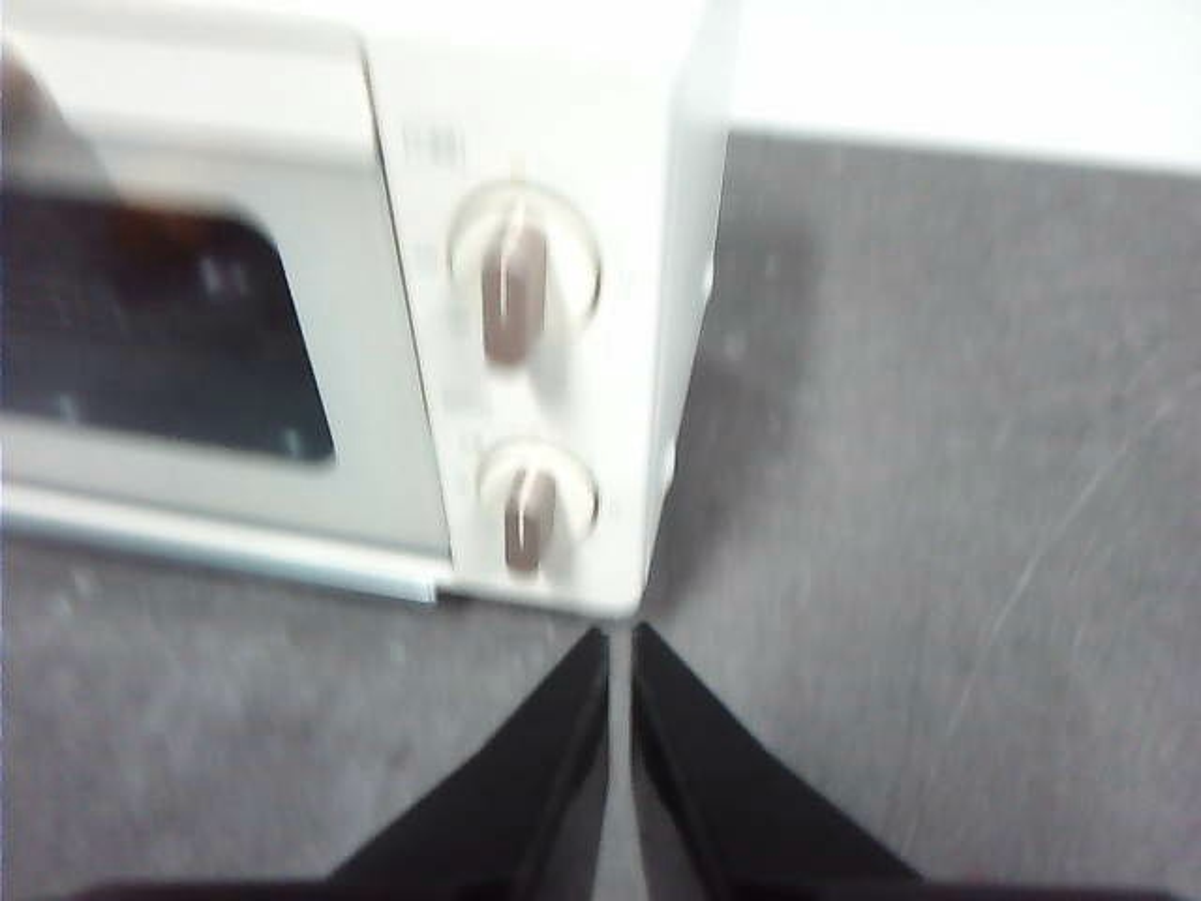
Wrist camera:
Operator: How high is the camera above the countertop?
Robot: It's 26.3 centimetres up.
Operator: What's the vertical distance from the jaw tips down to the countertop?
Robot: The drop is 15.7 centimetres.
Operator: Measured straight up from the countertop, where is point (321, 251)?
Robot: It's 15.1 centimetres up.
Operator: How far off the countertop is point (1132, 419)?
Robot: Its height is 0.0 centimetres.
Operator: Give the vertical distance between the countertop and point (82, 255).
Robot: Its height is 14.0 centimetres.
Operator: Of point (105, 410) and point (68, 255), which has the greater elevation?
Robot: Point (68, 255) is higher.
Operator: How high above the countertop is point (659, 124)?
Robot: Its height is 19.3 centimetres.
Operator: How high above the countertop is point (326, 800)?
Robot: It's 0.0 centimetres up.
